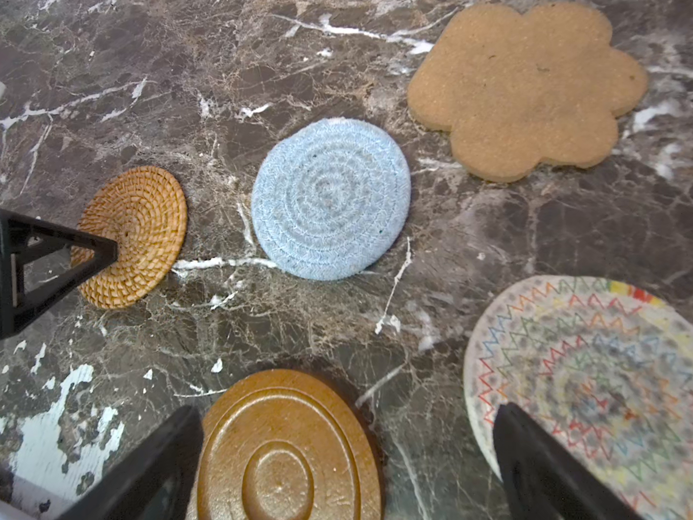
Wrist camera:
(1) What translation, sideways and vertical only, points the jaws at the brown wooden disc at (287, 470), in m?
Solution: 0.029 m left, 0.096 m down.
(2) What two moves in the plane at right angles to the fingers would put the TCP in line with the tan flower coaster at (525, 84), in m?
Solution: 0.111 m right, 0.074 m up.
(3) How much reach is still needed along the approach axis to get level with the brown wooden disc at (287, 470), in m?
Solution: 0.043 m.
(4) What's the distance to the tan flower coaster at (525, 84) from the camera position, in m?
Solution: 0.197 m.
